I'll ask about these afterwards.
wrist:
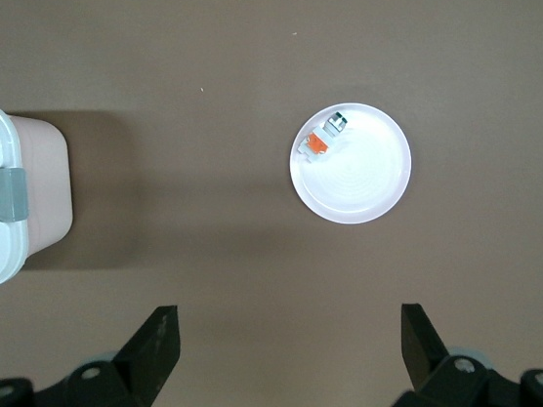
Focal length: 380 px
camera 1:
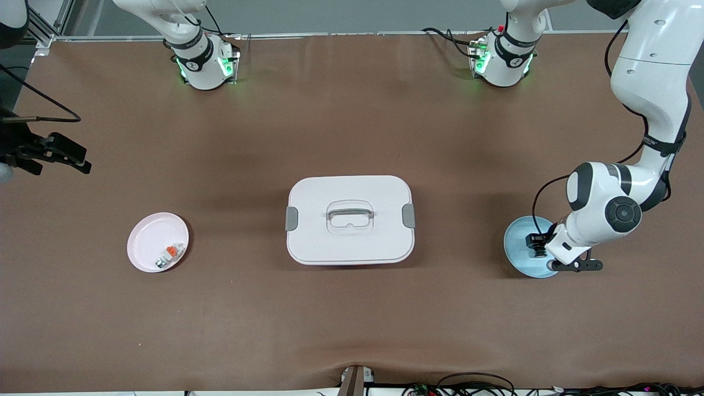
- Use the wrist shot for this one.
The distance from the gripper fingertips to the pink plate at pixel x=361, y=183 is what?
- 442 mm
